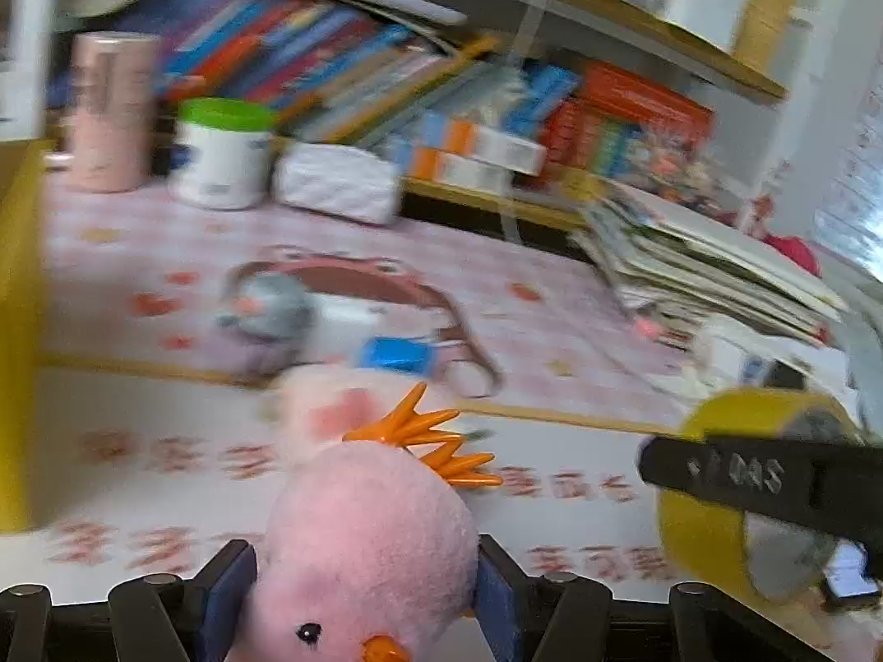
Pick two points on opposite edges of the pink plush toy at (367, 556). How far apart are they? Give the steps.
Actual span ≈ 4.7 cm
Edges: (267, 528), (473, 586)
Span in the image = √((473 - 267)² + (586 - 528)²) = 214 px
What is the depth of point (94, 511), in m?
0.27
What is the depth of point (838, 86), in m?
0.84
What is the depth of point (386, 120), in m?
0.70
